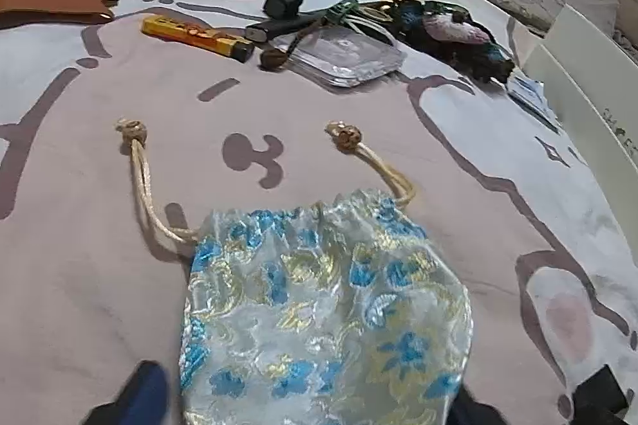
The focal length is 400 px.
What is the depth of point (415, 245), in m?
0.109
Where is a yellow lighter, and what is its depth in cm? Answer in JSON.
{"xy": [157, 26], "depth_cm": 21.6}
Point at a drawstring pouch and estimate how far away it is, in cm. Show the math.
Location: (328, 328)
Edges: (182, 336), (454, 275)
Apparent span = √((454 − 182)² + (336 − 275)²) = 279 px
True span ≈ 7.8 cm
Depth = focal length × true span / apparent span = 400 × 7.8 / 279 = 11.2 cm
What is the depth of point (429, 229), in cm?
17.2
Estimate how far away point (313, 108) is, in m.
0.205
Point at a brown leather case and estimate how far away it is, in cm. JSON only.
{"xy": [13, 0], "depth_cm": 17.5}
